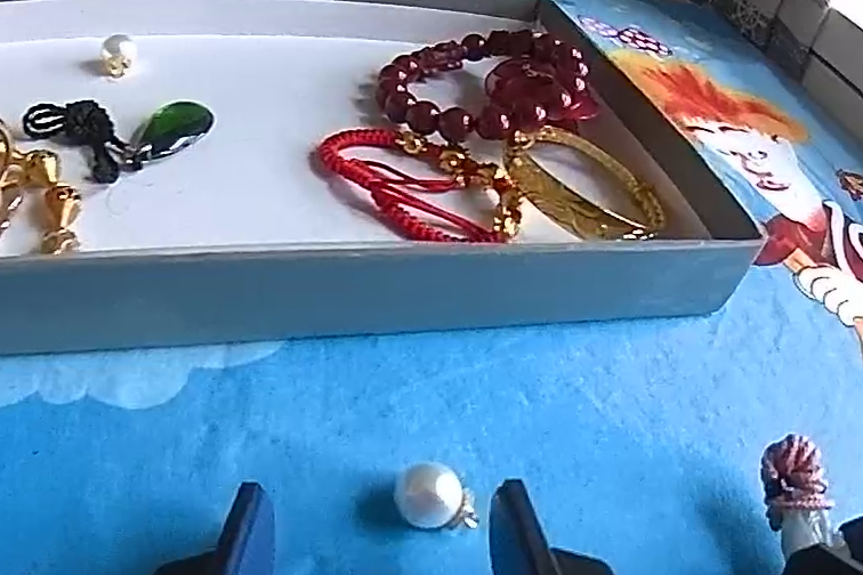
To protect a centred gripper from the grey tray at 204,306, on which side should a bumper pad go, right or left?
left
Is a rightward move in the image the correct choice for getting from the loose pearl at 429,496 to the green pendant?
no
Taking x as the pixel column, increasing rightward, which object would argmax over x return: the loose pearl at 429,496 or the green pendant?
the loose pearl
If the robot collected items in top-down order as shown in the photo, which of the loose pearl at 429,496 or the small pearl at 119,51 would be collected later?
the loose pearl
